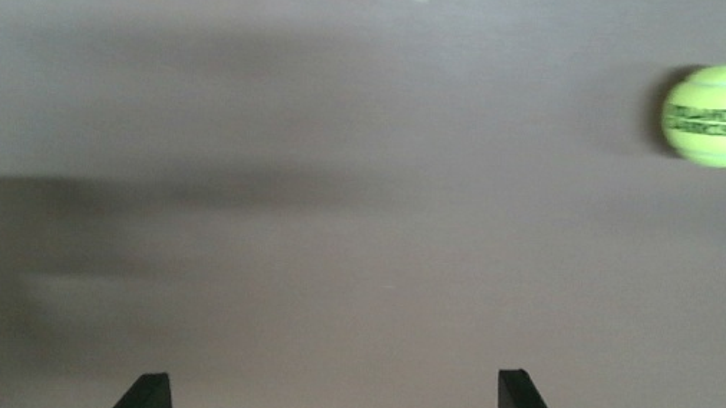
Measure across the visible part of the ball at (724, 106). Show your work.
Real size ~ 6.7 cm
Edge pixels: (724, 65), (724, 167)
Size in pixels = 167 - 65 = 102 px
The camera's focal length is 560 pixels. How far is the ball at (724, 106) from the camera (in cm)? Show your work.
Depth = focal length * real size / size in pixels = 560 * 6.7 / 102 = 36.8 cm
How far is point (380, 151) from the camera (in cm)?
41.0
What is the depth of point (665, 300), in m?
0.448
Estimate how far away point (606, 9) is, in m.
0.385
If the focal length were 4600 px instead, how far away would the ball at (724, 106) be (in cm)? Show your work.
Depth = focal length * real size / size in pixels = 4600 * 6.7 / 102 = 302.2 cm
